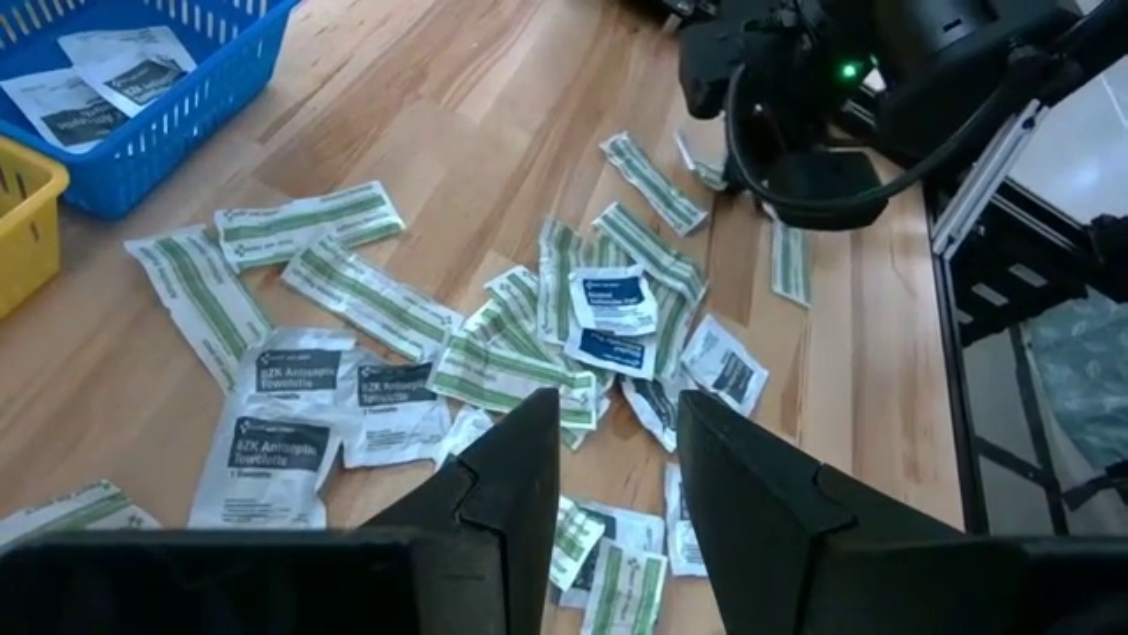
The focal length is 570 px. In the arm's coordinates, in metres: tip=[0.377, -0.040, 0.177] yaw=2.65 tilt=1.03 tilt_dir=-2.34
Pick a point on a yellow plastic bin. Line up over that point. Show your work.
Yellow plastic bin: at (32, 177)
Spot straight below the gripper: (421, 587)
Error right in the picture ≈ -0.172 m
Error up in the picture ≈ 0.114 m
Picture right, in the arm's axes = (cos(yaw), sin(yaw)) = (cos(2.65), sin(2.65)) = (-0.882, 0.472)
Picture up, in the arm's axes = (-sin(yaw), cos(yaw)) = (-0.472, -0.882)
Move = error right × picture right + error up × picture up = -0.172 × (-0.882, 0.472) + 0.114 × (-0.472, -0.882) = (0.098, -0.182) m
Goal = tip + move = (0.377, -0.040) + (0.098, -0.182) = (0.475, -0.222) m
Length of the move = √(0.098² + (-0.182)²) = 0.207 m
Lined up before the move (within 0.02 m)? 0.207 ≥ 0.02, so no
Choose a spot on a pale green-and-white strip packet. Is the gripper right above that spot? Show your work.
Pale green-and-white strip packet: at (221, 320)
Spot straight below the gripper: (421, 587)
Error right in the picture ≈ -0.107 m
Error up in the picture ≈ 0.099 m
Picture right, in the arm's axes = (cos(yaw), sin(yaw)) = (cos(2.65), sin(2.65)) = (-0.882, 0.472)
Picture up, in the arm's axes = (-sin(yaw), cos(yaw)) = (-0.472, -0.882)
Move = error right × picture right + error up × picture up = -0.107 × (-0.882, 0.472) + 0.099 × (-0.472, -0.882) = (0.048, -0.138) m
Goal = tip + move = (0.377, -0.040) + (0.048, -0.138) = (0.425, -0.178) m
Length of the move = √(0.048² + (-0.138)²) = 0.146 m
Lined up (within 0.02 m)? 0.146 ≥ 0.02, so no
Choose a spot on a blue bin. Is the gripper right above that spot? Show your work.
Blue bin: at (240, 62)
Spot straight below the gripper: (421, 587)
Error right in the picture ≈ -0.134 m
Error up in the picture ≈ 0.213 m
Picture right, in the arm's axes = (cos(yaw), sin(yaw)) = (cos(2.65), sin(2.65)) = (-0.882, 0.472)
Picture up, in the arm's axes = (-sin(yaw), cos(yaw)) = (-0.472, -0.882)
Move = error right × picture right + error up × picture up = -0.134 × (-0.882, 0.472) + 0.213 × (-0.472, -0.882) = (0.018, -0.251) m
Goal = tip + move = (0.377, -0.040) + (0.018, -0.251) = (0.395, -0.291) m
Length of the move = √(0.018² + (-0.251)²) = 0.252 m
Lined up (within 0.02 m)? 0.252 ≥ 0.02, so no
